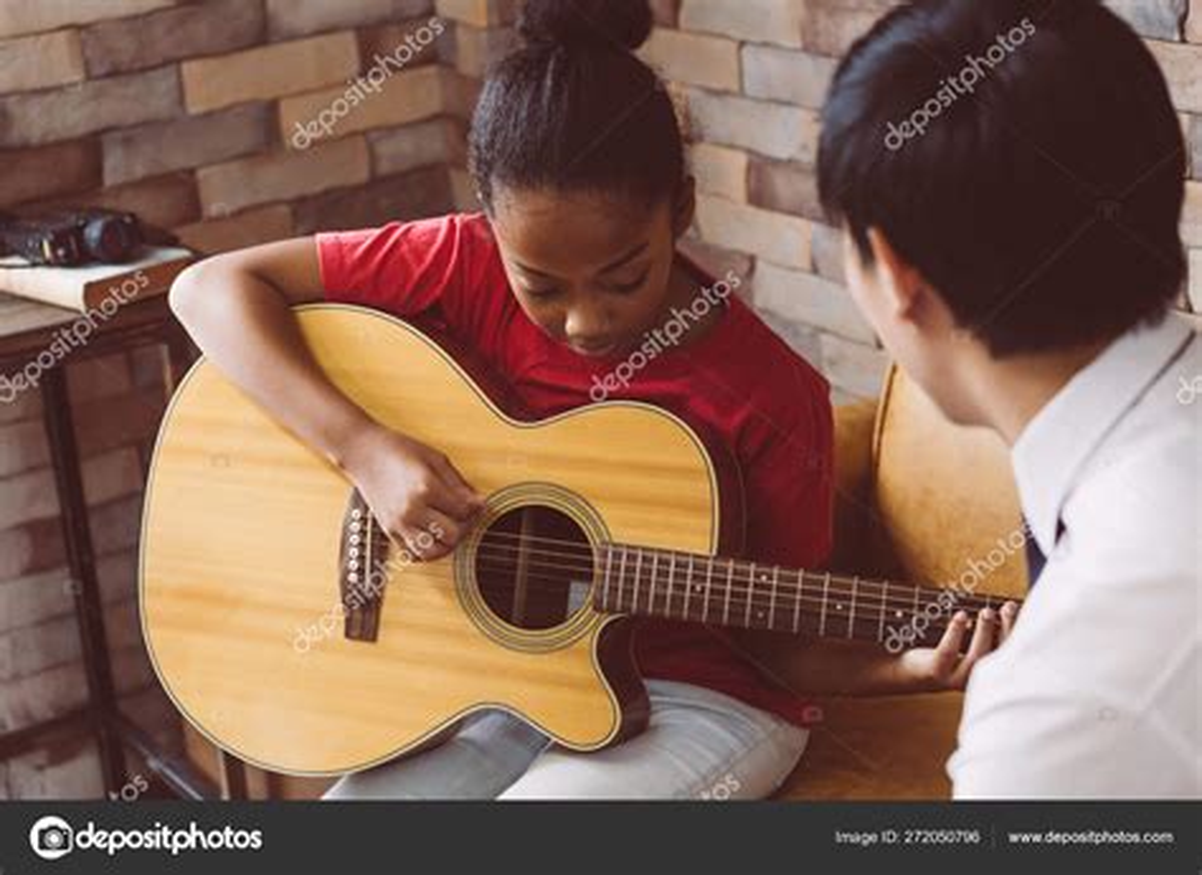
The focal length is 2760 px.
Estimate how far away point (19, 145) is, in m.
3.09
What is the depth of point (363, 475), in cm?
250.6
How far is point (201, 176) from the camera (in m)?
3.25
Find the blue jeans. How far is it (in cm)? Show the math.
Location: (617, 772)
Endpoints: (323, 797), (805, 741)
Span in pixels = sqrt((805 - 323)^2 + (797 - 741)^2) = 485 px
True span ≈ 43.2 cm
Distance = focal length * true span / span in pixels = 2760 * 43.2 / 485 = 245.8 cm
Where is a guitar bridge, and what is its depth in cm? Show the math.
Location: (361, 571)
Endpoints: (356, 490), (361, 640)
Span in pixels = sqrt((361 - 356)^2 + (640 - 490)^2) = 150 px
True span ≈ 13.6 cm
Distance = focal length * true span / span in pixels = 2760 * 13.6 / 150 = 250.2 cm
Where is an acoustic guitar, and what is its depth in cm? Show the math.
Location: (467, 617)
Endpoints: (140, 564), (1000, 602)
Span in pixels = sqrt((1000 - 140)^2 + (602 - 564)^2) = 861 px
True span ≈ 78.0 cm
Distance = focal length * true span / span in pixels = 2760 * 78.0 / 861 = 250.0 cm
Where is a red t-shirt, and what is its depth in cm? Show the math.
Location: (673, 379)
Endpoints: (348, 232), (825, 556)
Span in pixels = sqrt((825 - 348)^2 + (556 - 232)^2) = 577 px
True span ≈ 52.3 cm
Distance = focal length * true span / span in pixels = 2760 * 52.3 / 577 = 250.2 cm
